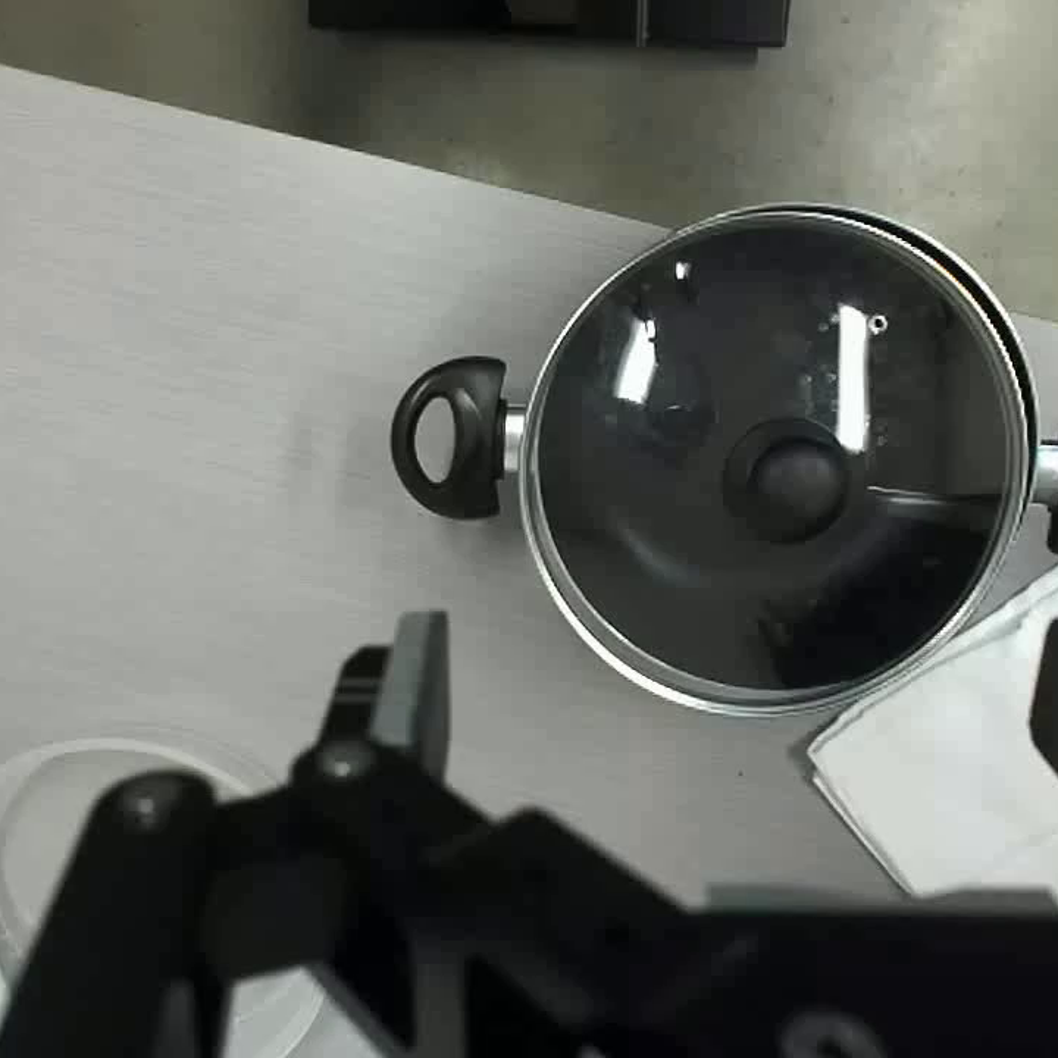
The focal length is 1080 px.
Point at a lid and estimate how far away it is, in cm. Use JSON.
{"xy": [682, 573], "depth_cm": 61.6}
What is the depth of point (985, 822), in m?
0.667
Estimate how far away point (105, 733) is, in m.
0.702
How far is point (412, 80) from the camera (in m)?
1.477
